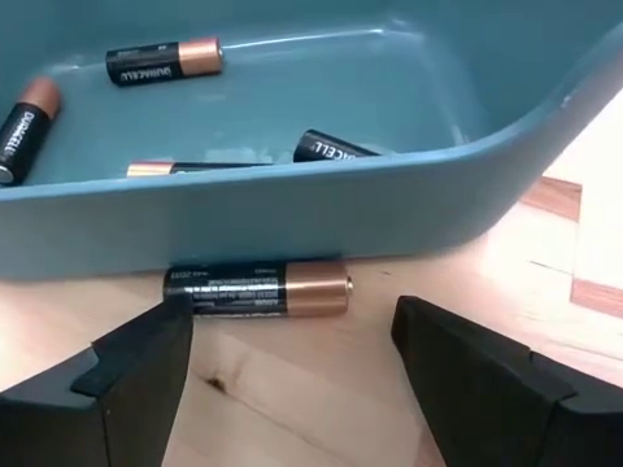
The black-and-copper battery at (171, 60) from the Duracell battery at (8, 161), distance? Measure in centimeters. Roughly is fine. roughly 7 cm
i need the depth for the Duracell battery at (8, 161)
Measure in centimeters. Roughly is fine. roughly 15 cm
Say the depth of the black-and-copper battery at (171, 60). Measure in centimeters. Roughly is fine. roughly 17 cm
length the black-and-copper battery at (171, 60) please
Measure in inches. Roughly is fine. roughly 2 in
